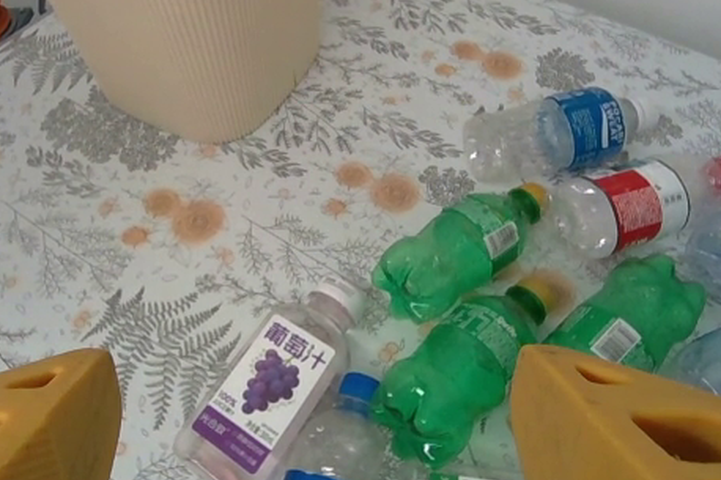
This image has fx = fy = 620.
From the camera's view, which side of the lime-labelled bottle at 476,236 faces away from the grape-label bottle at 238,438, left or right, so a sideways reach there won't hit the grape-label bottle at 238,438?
right
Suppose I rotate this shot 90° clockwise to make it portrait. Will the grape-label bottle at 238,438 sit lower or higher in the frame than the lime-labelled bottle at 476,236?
higher
